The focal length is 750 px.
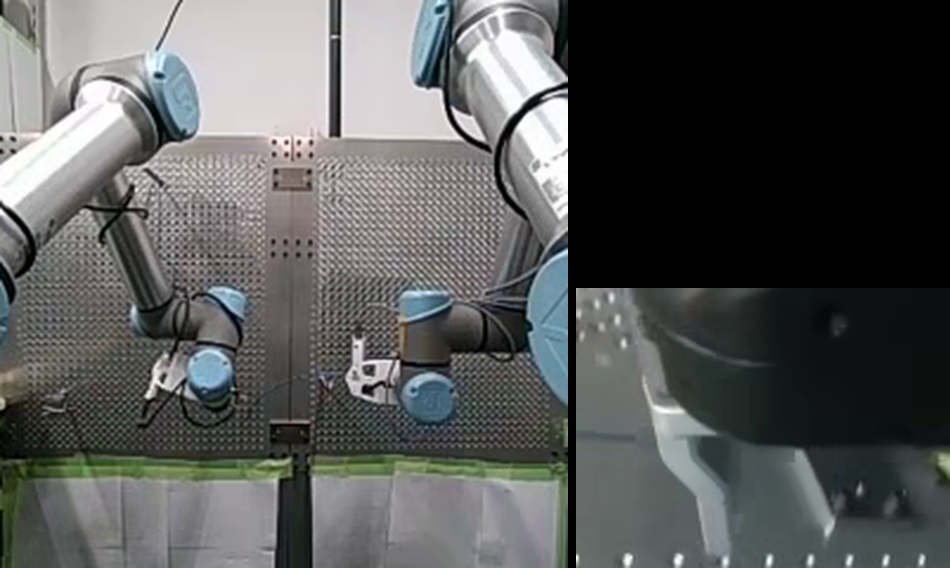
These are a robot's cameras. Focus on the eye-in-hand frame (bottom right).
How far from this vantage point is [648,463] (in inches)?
13.05

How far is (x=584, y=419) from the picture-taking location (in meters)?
0.339

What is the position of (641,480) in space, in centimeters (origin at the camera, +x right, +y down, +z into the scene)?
(-5.2, 2.3, 32.2)

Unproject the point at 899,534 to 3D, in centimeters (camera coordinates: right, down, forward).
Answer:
(6.6, 5.1, 35.3)

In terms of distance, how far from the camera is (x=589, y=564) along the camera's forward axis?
0.279 meters

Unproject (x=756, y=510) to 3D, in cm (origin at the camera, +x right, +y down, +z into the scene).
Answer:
(-0.3, 3.7, 33.2)

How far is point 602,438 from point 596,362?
5.5cm

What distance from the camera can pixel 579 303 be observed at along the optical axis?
40.5cm

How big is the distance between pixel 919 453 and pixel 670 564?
0.571ft

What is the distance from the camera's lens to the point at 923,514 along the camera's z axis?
0.371 meters

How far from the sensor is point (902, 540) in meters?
0.351

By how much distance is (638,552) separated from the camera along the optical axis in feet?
0.956

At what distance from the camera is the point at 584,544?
0.936 ft

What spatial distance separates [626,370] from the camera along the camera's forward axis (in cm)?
37.7
